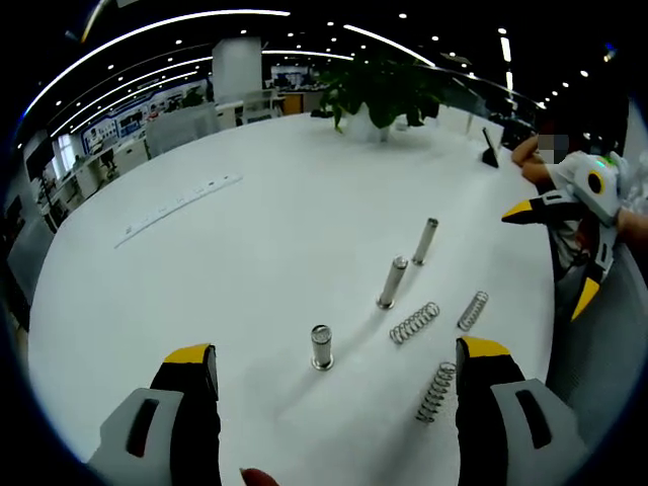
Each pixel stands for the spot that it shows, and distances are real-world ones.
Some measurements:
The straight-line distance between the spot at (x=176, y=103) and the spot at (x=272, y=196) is 630 cm.
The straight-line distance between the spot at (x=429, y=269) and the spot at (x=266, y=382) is 20 cm.
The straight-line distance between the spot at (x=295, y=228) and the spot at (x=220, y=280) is 12 cm.
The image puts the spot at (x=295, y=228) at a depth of 28 cm.
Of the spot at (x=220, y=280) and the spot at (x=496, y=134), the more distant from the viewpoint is the spot at (x=496, y=134).
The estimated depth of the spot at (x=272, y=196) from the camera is 34 cm.
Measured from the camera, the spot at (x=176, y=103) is 355 cm away.
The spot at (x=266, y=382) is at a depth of 14 cm.
